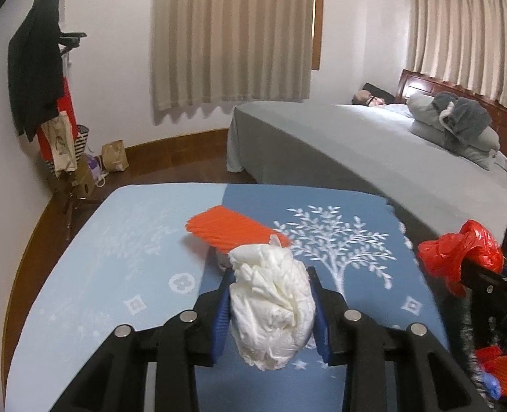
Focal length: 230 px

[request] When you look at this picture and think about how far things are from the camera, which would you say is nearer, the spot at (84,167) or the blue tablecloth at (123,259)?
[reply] blue tablecloth at (123,259)
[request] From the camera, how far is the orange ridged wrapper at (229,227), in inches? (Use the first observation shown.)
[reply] 10.6
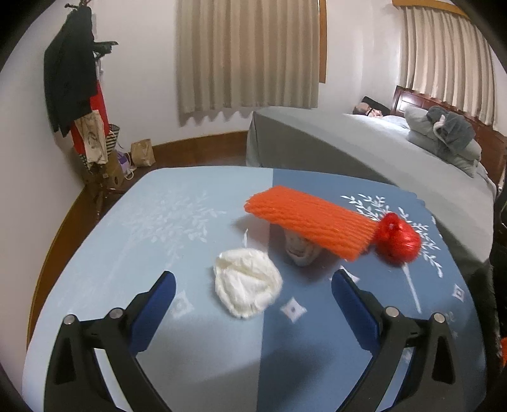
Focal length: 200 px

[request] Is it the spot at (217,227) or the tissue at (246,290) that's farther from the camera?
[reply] spot at (217,227)
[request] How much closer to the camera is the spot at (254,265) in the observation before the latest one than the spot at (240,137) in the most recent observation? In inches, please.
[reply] 73.2
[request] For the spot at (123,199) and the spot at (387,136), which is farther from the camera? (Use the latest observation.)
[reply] spot at (387,136)
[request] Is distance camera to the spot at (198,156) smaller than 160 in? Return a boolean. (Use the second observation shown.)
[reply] True
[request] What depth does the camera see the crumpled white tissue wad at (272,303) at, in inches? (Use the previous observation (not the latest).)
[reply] 3.3
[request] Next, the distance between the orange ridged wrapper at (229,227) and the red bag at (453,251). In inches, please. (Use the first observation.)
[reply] 9.2
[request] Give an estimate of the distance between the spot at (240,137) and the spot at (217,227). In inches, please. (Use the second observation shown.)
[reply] 75.5
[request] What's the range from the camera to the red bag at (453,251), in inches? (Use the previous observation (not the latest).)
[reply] 4.2
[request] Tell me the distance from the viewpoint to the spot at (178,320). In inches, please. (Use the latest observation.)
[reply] 5.6
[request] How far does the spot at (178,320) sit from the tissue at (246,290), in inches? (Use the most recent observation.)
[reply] 2.8
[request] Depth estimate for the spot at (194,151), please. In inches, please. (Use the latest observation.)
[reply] 73.6
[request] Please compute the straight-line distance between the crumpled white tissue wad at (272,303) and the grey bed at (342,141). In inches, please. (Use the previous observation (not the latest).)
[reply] 35.7
